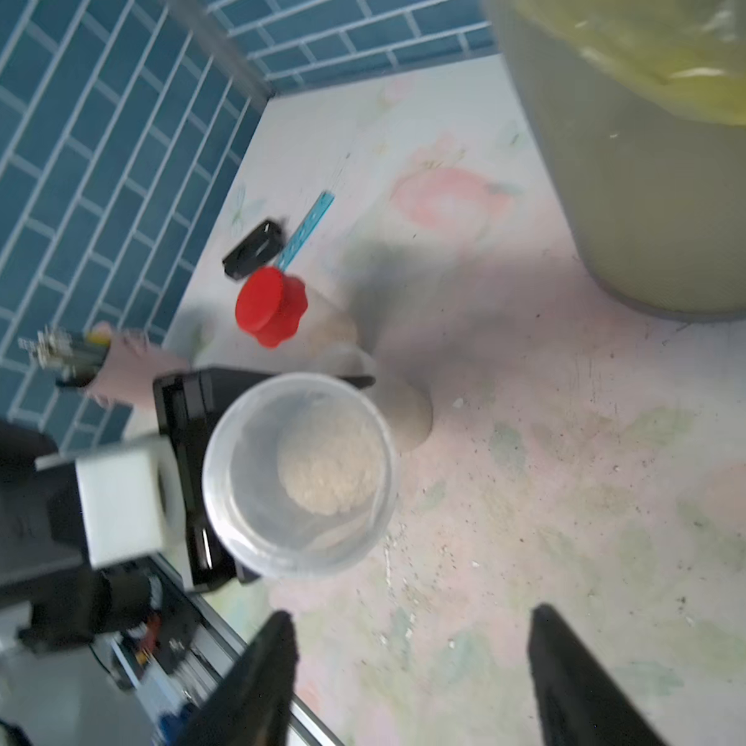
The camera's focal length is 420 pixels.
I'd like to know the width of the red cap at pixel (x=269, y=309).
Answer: Best guess: 2.6 in.
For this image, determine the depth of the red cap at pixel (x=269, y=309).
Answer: Depth: 15.3 in.
